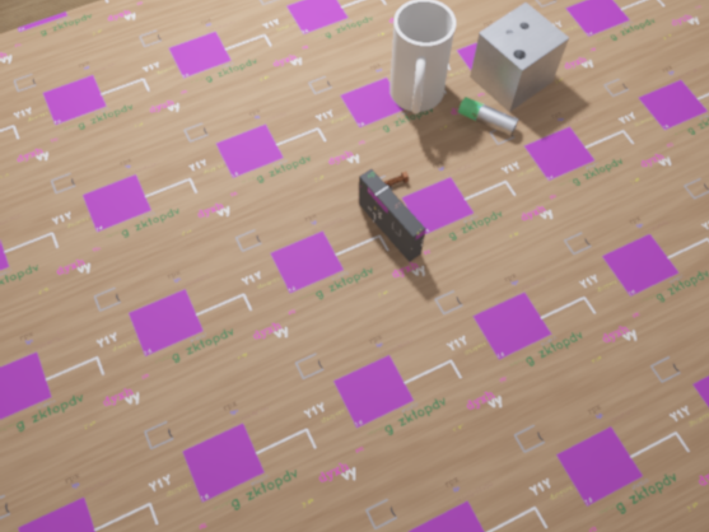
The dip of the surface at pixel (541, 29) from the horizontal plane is 0°.
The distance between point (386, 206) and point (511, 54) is 241 millimeters.
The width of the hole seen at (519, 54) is 15 millimeters.
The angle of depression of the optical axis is 63°.
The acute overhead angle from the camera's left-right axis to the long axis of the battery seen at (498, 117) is 30°.
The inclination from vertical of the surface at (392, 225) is 1°.
